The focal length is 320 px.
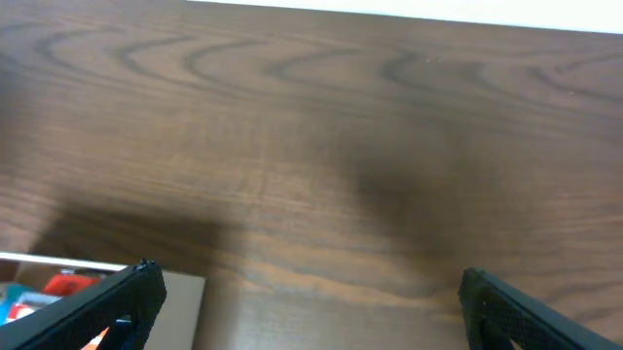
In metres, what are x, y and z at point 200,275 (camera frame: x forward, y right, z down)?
(0.291, -0.100, 0.094)

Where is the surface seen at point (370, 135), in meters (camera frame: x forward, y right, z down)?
(0.336, 0.066, -0.041)

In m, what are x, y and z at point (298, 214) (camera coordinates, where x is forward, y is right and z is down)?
(0.309, -0.010, 0.040)

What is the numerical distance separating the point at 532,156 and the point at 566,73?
0.120 m

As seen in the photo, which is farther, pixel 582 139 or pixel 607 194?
pixel 582 139

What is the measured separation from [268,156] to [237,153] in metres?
0.034

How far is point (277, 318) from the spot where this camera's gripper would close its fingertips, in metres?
0.204

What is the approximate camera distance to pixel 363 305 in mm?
276

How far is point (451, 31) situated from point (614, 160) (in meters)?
0.220

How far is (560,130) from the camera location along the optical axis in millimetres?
330

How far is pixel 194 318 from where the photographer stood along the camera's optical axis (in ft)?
0.888

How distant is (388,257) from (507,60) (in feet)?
0.894

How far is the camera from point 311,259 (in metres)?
0.292

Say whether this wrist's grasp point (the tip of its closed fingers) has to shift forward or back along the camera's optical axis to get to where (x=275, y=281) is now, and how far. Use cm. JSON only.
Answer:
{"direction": "forward", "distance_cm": 19.1}

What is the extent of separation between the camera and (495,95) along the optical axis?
1.143 feet

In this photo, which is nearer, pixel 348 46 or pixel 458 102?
pixel 458 102

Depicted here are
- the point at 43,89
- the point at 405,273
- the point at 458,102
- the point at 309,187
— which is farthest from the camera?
the point at 43,89

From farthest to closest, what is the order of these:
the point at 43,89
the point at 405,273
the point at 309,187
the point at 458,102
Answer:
the point at 43,89, the point at 458,102, the point at 309,187, the point at 405,273

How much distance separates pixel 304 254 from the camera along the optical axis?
0.965 ft

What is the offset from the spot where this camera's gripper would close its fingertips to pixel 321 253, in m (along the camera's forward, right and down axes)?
(0.199, 0.012, 0.039)

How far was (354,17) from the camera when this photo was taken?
0.396 metres

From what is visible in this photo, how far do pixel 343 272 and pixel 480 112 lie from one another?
0.747 ft

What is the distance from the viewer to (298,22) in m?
0.398

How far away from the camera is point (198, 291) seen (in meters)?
0.281

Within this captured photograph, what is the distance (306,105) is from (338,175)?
90mm

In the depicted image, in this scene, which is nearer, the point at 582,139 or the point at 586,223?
the point at 586,223

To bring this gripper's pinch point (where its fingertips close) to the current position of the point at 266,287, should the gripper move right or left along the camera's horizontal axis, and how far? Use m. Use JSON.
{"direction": "left", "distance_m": 0.038}
